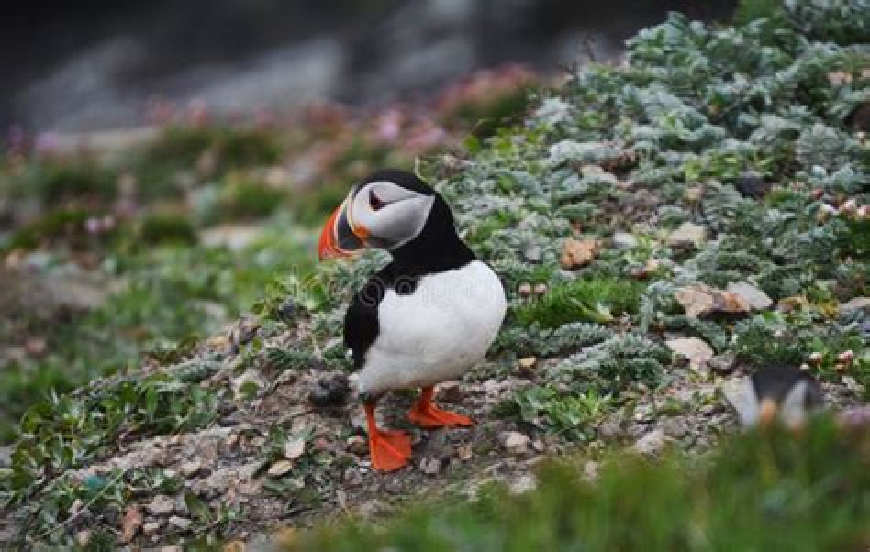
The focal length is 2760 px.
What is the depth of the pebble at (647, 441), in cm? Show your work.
Opposite edges: (635, 451), (663, 432)
Actual size: about 14.7 cm
Size in the image = sqrt((663 - 635)^2 + (451 - 432)^2) = 34 px
Distance from the camera = focal length * actual size / size in the image = 2760 * 14.7 / 34 = 1193.3 cm
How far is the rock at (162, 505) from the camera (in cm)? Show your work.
Opposite edges: (145, 505), (175, 505)
Actual size: about 13.7 cm
Size in the image = 175 - 145 = 30 px
Distance from the camera = focal length * actual size / size in the image = 2760 * 13.7 / 30 = 1260.4 cm
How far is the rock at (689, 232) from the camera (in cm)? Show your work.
Opposite edges: (668, 234), (707, 236)
Actual size: about 22.7 cm
Size in the image = sqrt((707 - 668)^2 + (236 - 234)^2) = 39 px
Distance from the camera = focal length * actual size / size in the image = 2760 * 22.7 / 39 = 1606.5 cm
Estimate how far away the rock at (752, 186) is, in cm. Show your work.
Opposite edges: (733, 184), (770, 184)
Actual size: about 22.5 cm
Size in the image = 770 - 733 = 37 px
Distance from the camera = focal length * actual size / size in the image = 2760 * 22.5 / 37 = 1678.4 cm
